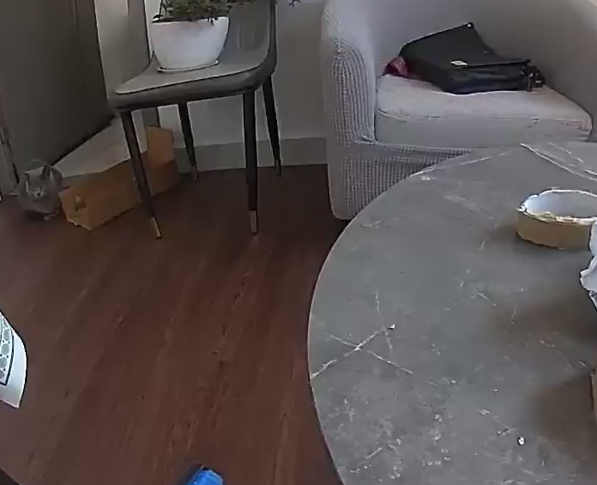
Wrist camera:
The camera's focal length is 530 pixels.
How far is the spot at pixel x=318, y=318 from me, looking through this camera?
238 millimeters
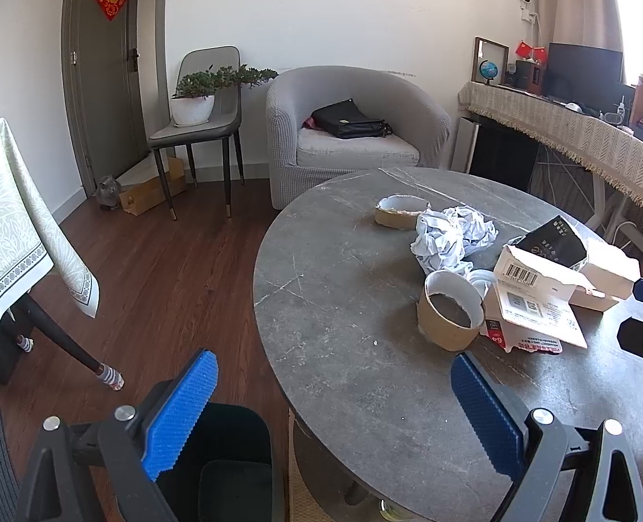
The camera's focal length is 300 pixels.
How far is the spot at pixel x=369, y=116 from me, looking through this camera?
1328 millimeters
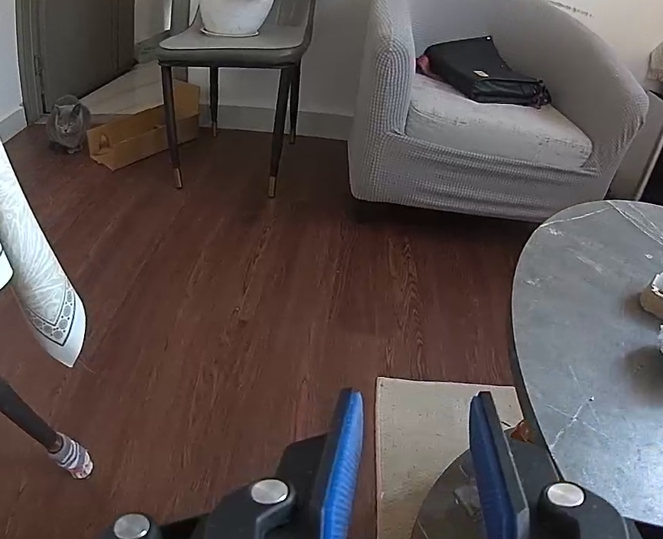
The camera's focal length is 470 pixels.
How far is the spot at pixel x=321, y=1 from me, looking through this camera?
1381 millimeters
